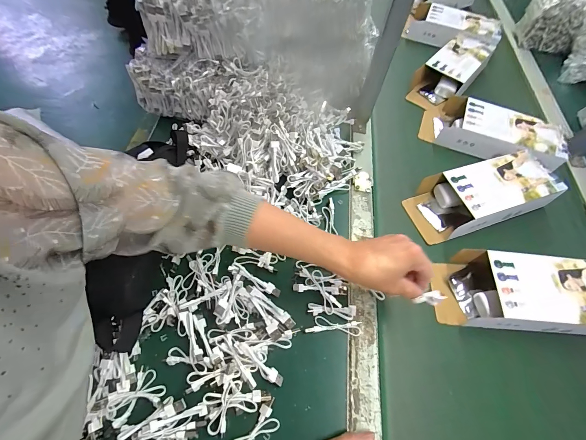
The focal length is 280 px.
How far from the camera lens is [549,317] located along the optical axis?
383 millimetres

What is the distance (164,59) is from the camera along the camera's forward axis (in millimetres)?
519

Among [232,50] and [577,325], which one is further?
[232,50]

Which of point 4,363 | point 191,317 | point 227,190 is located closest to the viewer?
point 4,363

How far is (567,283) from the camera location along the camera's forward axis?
0.403 m

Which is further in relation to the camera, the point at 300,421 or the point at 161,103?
the point at 161,103

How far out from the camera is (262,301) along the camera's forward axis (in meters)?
0.399

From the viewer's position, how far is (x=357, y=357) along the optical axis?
0.389 meters

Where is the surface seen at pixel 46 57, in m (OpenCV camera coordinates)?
(-1.430, -0.939, 1.649)

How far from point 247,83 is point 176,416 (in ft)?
1.627

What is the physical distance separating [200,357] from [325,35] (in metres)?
0.581

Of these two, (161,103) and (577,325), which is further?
(161,103)

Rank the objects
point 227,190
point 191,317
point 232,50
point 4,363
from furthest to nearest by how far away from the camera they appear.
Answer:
point 232,50 → point 191,317 → point 227,190 → point 4,363

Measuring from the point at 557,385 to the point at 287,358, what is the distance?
1.275ft

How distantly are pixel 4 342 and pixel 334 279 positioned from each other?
34.6cm

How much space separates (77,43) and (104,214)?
2.076 meters

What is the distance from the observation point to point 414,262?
31.8cm

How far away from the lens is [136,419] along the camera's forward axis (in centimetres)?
33.9

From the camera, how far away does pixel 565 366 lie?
410 mm

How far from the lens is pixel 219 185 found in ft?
1.034

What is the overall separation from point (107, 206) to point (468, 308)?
482 mm

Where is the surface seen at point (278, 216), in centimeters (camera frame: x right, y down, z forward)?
(-1.6, -0.3, 32.2)

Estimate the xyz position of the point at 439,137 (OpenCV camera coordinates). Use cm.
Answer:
(30.0, -16.8, 58.1)
